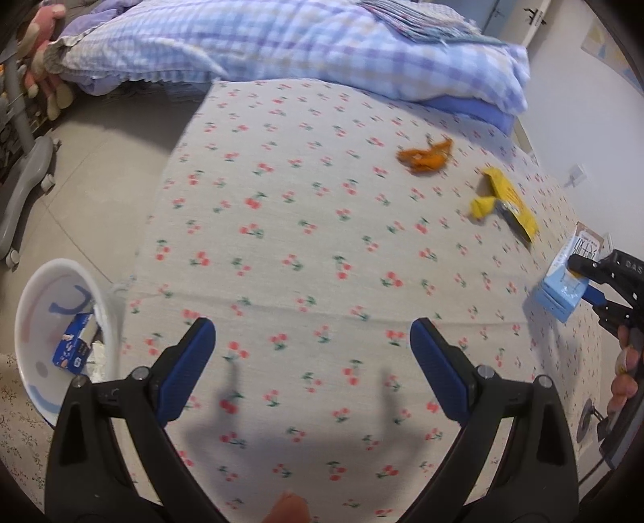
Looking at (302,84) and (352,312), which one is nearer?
(352,312)

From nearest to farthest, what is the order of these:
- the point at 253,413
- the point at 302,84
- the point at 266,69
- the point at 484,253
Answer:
the point at 253,413, the point at 484,253, the point at 302,84, the point at 266,69

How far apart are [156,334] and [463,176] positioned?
1.166ft

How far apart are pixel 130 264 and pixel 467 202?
0.66 meters

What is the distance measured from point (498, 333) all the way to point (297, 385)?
0.19 m

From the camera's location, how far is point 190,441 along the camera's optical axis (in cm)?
12.2

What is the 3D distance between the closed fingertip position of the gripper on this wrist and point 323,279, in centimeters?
5.4

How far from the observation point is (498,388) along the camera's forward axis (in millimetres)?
54

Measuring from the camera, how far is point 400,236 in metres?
0.21

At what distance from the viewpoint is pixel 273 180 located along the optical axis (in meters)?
0.21

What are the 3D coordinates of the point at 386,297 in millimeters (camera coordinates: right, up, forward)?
(57, -34, 182)

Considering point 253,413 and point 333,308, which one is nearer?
point 253,413

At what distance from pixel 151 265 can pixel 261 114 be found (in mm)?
202

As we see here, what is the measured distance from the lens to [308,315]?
0.555 ft

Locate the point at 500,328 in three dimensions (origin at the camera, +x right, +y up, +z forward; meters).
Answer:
(0.184, -0.073, 0.182)

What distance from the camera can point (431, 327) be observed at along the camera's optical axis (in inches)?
3.88

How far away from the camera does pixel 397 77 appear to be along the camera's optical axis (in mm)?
255

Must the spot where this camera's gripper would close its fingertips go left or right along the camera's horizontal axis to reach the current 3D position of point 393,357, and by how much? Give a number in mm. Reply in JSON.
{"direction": "right", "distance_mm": 60}

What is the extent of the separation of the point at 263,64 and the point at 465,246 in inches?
16.19

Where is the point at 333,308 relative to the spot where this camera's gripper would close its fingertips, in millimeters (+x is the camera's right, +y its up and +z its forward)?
(15, -5, 43)

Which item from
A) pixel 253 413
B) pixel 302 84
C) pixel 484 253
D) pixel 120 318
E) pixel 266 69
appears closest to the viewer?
pixel 253 413

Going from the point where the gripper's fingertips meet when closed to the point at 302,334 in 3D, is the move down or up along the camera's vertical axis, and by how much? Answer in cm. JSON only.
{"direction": "down", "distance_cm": 2.1}

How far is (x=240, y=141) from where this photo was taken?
23.3 cm

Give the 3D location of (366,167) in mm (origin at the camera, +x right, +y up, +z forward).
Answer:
(53, 86, 233)

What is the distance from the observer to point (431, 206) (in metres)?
0.23

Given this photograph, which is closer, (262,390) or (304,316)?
(262,390)

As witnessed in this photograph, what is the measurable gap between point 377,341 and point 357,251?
0.236 feet
